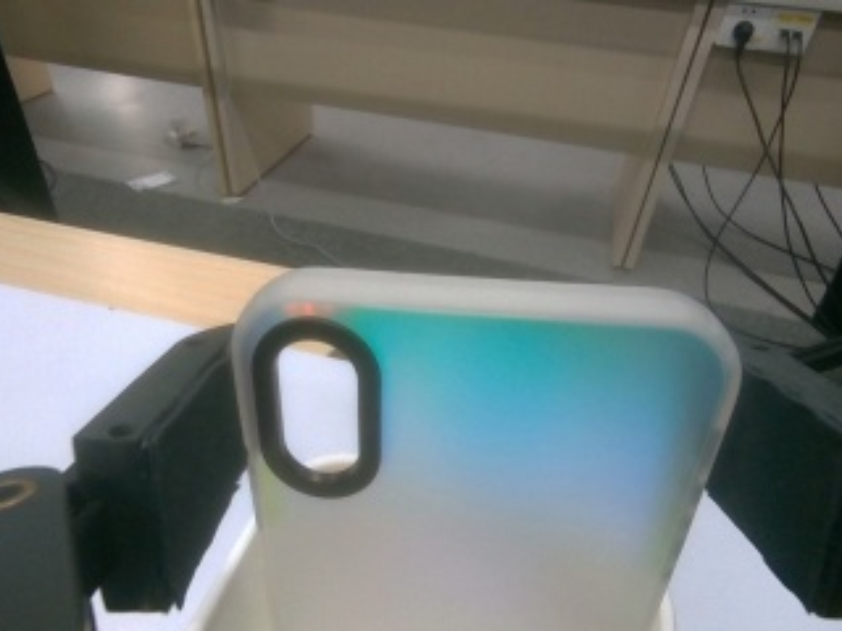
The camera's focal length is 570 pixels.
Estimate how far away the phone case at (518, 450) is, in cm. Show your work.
Real size ≈ 6.2 cm
Endpoints: (248, 450), (714, 450)
Size in the image = 714 − 248 = 466 px
Distance = focal length × real size ÷ size in the image = 570 × 6.2 ÷ 466 = 7.6 cm
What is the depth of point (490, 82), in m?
1.392
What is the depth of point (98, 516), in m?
0.064
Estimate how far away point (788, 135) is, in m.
1.263
